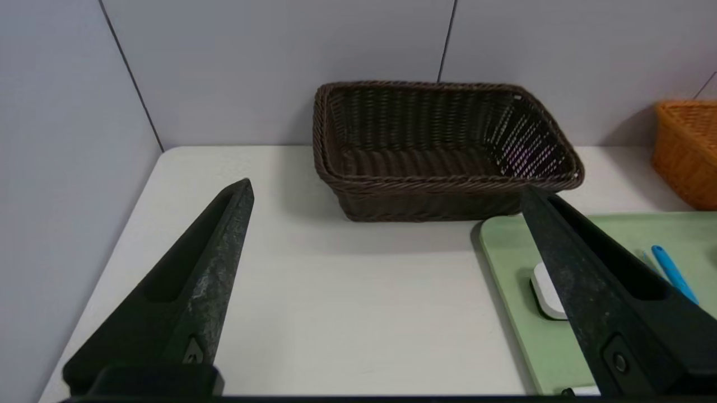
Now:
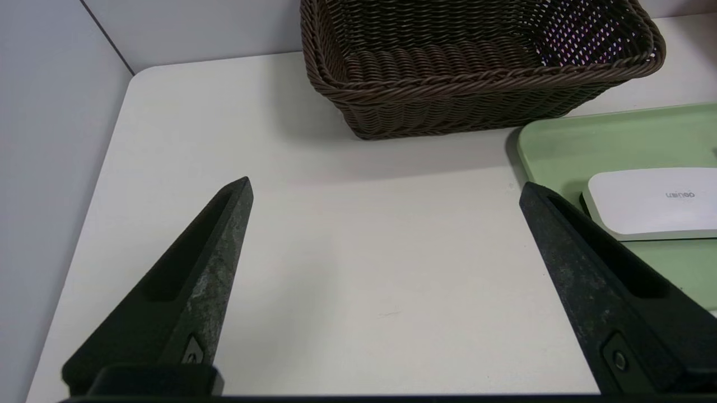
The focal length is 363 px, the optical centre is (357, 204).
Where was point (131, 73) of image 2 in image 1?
[161, 150]
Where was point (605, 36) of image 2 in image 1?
[544, 157]
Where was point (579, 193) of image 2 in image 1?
[528, 279]
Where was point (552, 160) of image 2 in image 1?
[508, 249]
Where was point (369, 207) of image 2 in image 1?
[355, 278]
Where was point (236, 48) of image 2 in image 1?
[253, 139]
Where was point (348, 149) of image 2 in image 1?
[340, 228]
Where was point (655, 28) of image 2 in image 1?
[577, 155]
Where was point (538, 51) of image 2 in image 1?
[498, 163]
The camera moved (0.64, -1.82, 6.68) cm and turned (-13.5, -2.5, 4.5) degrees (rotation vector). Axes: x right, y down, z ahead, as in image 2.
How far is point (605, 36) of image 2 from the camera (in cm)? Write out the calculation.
Same point in image 1: (544, 157)
Lens distortion: small
With the camera's turn undone = (544, 157) rotated by (13.5, 2.5, -4.5) degrees = (570, 46)
Shift in x = 570 - 605 = -35 px
Pixels from centre = 570 - 357 = 213 px
Depth = (focal length * move right - pixels from centre * move ahead) / shift = (363 * 0.64 - 213 * 6.68) / (-35) = (232.32 - 1422.84) / (-35) = -1190.52 / (-35) = 34.0 cm
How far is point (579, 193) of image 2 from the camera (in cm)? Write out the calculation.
Same point in image 1: (528, 279)
Lens distortion: small
With the camera's turn undone = (528, 279) rotated by (13.5, 2.5, -4.5) degrees = (547, 179)
Shift in x = 547 - 579 = -32 px
Pixels from centre = 547 - 357 = 190 px
Depth = (focal length * move right - pixels from centre * move ahead) / shift = (363 * 0.64 - 190 * 6.68) / (-32) = (232.32 - 1269.2) / (-32) = -1036.88 / (-32) = 32.4 cm
